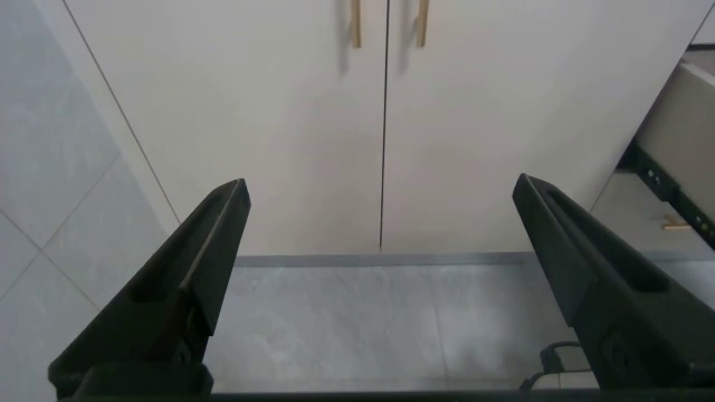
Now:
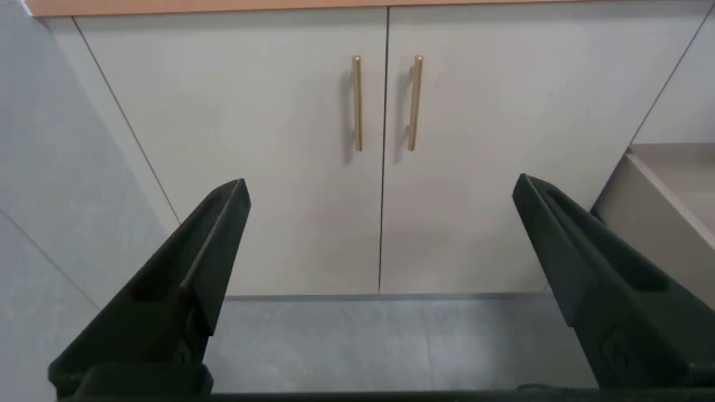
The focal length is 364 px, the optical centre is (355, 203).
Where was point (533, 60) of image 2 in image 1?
out of view
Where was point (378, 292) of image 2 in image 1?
[379, 251]
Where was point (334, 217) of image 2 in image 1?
[327, 148]
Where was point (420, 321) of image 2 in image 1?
[427, 288]
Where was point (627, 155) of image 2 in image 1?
[680, 66]
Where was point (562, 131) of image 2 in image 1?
[605, 24]
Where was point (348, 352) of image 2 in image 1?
[345, 321]
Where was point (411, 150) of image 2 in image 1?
[420, 45]
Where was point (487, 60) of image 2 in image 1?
out of view
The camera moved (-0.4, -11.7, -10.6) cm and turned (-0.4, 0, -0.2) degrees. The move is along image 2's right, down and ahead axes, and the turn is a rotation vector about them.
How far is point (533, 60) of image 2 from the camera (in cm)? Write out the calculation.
Match in image 1: out of view, so can't triangulate
Estimated depth: about 47.6 cm
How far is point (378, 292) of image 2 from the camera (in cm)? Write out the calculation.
Match in image 1: (379, 251)
Lens distortion: small
With the camera's turn undone = (379, 251) rotated by (0.4, 0, 0.2) degrees = (379, 249)
Parallax in y = 249 - 292 = -43 px
Pixels from centre = 249 - 203 = 46 px
Depth = (focal length * move down - pixels from centre * move ahead) / parallax = (364 * (-11.7) - 46 * (-10.6)) / (-43) = (-4258.8 - (-487.6)) / (-43) = -3771.2 / (-43) = 87.7 cm
